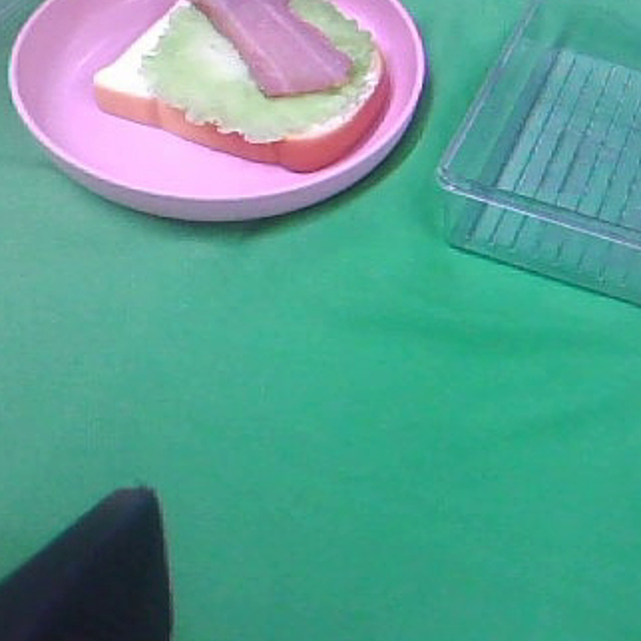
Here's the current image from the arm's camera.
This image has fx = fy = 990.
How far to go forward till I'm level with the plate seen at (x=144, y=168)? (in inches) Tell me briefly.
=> 14.9 in more.
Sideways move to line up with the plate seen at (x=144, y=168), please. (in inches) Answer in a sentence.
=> I'd say 5.3 in to the left.
